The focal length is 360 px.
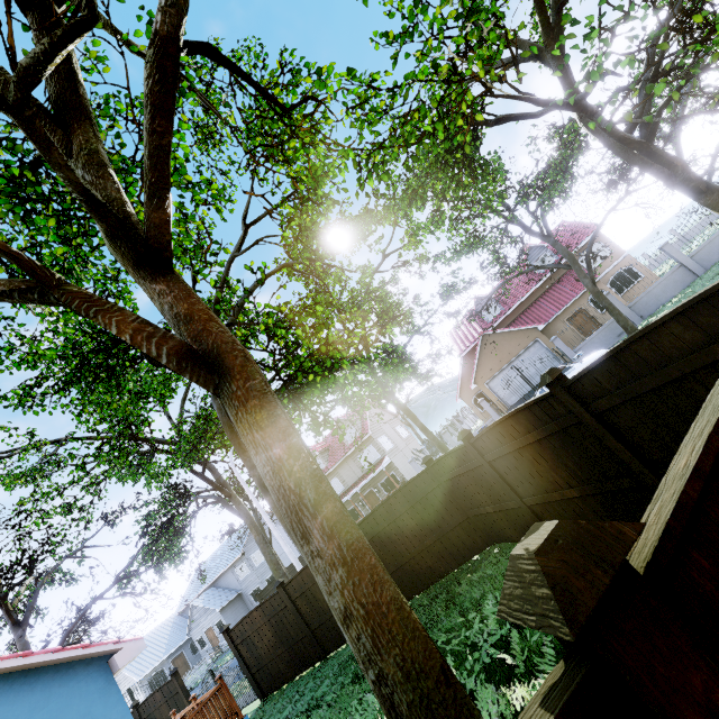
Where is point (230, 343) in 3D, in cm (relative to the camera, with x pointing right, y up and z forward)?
(-121, 15, 338)

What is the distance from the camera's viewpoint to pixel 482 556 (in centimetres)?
895

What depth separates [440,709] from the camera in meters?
2.23

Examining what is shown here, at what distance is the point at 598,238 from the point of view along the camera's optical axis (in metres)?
29.7

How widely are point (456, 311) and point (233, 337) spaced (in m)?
24.8

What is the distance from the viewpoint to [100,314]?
323 cm

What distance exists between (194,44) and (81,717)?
37.7 feet

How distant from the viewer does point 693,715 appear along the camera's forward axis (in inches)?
31.8

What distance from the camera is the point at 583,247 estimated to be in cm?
3019

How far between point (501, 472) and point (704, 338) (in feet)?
14.5

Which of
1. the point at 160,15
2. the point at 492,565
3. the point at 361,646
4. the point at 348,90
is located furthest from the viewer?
the point at 492,565

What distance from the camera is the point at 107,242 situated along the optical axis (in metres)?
3.85

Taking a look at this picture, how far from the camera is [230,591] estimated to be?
41125mm

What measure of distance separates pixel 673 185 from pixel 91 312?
39.8 feet

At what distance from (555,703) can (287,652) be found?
1402cm

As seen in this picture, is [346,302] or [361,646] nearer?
[361,646]

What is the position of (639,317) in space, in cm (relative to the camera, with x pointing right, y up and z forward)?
(1590, 239, 2039)

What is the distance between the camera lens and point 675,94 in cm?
539

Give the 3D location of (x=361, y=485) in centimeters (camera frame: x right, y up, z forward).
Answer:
(14, -1081, 3073)

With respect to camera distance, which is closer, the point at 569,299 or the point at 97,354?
the point at 97,354

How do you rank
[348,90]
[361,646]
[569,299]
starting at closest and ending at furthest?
[361,646]
[348,90]
[569,299]

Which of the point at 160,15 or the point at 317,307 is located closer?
the point at 160,15

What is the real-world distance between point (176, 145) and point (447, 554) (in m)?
10.6
